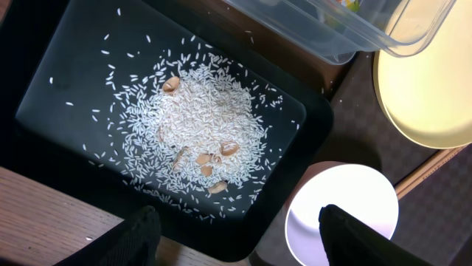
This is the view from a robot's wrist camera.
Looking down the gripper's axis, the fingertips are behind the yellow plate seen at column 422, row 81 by one hundred ninety-five millimetres.
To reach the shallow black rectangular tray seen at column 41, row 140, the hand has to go left.
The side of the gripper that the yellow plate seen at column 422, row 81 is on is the right.
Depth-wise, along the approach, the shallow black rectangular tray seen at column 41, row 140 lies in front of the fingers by one hundred thirty-one millimetres.
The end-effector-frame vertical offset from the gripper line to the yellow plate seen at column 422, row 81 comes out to seven millimetres up.
